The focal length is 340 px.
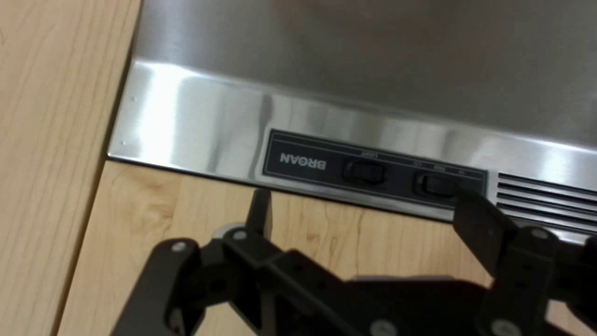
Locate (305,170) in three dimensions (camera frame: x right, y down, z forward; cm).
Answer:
(0.3, 0.1, 21.7)

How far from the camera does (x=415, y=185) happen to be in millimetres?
219

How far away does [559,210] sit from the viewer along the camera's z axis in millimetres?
221

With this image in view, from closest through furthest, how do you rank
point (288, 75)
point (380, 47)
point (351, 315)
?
1. point (351, 315)
2. point (380, 47)
3. point (288, 75)

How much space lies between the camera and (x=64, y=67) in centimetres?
22.0

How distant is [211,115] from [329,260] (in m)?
0.12

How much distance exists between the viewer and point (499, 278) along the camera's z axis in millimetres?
87

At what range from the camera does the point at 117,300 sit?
20.1cm

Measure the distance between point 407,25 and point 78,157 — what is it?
205 mm

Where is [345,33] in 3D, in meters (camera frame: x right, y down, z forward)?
(0.024, -0.071, 0.180)

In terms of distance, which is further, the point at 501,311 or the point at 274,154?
the point at 274,154

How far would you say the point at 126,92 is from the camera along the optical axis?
0.22m

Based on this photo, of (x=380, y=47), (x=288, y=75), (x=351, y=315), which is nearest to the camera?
(x=351, y=315)

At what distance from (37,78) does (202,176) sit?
123mm

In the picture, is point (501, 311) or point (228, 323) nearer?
point (501, 311)

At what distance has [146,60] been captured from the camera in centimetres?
21.8

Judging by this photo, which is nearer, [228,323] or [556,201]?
[228,323]

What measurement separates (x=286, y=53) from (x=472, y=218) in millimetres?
130

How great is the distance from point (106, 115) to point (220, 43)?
8.8 cm

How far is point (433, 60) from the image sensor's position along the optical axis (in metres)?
0.19

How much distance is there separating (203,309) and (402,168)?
6.00 inches

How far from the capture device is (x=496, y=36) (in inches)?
6.62

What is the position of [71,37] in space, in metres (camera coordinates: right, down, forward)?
(-0.149, -0.086, 0.223)
